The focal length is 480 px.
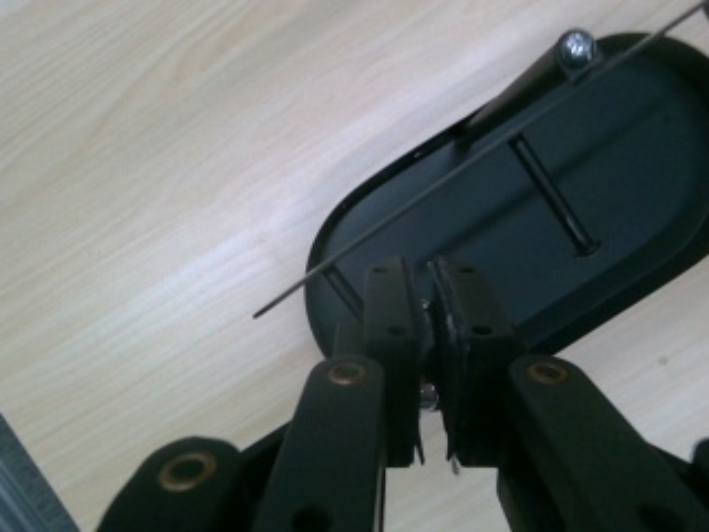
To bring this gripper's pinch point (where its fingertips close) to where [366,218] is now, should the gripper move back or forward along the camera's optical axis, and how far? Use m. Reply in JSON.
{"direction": "forward", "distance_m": 0.205}

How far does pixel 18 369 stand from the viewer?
33.6 centimetres

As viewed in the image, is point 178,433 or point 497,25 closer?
point 497,25

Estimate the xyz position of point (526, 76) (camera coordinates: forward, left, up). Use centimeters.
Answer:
(17.4, -6.3, 7.0)

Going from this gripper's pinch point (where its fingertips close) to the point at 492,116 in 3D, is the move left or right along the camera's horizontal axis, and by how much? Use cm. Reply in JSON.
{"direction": "right", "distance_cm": 5.2}

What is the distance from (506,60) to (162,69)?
0.23m

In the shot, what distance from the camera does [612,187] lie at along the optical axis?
0.31m

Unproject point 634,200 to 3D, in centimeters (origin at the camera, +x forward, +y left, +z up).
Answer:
(31.0, -18.6, 4.3)

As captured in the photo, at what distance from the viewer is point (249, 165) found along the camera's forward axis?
321 millimetres

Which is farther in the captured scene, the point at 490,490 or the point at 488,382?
the point at 490,490

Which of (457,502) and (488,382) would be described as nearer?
(488,382)

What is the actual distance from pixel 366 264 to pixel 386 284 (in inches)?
8.43

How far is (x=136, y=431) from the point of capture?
0.33 metres

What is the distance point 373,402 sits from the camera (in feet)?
0.22

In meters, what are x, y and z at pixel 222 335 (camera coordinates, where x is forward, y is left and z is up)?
(0.328, 0.089, -0.047)

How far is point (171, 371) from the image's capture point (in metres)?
0.33

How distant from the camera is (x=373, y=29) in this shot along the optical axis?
0.31 m

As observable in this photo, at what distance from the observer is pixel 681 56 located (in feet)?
0.94

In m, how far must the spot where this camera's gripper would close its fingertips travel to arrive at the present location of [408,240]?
0.21

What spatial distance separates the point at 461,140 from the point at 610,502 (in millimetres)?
272

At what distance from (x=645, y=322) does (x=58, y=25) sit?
43.9cm

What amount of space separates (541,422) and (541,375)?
0.01 m

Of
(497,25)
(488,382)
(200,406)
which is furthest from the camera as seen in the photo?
(200,406)

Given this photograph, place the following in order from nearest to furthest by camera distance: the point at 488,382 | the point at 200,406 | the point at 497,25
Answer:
the point at 488,382, the point at 497,25, the point at 200,406

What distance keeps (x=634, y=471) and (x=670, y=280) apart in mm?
311

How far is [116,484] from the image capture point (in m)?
0.34

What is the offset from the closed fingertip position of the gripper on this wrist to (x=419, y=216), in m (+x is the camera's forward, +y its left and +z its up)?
(0.203, -0.028, 0.039)
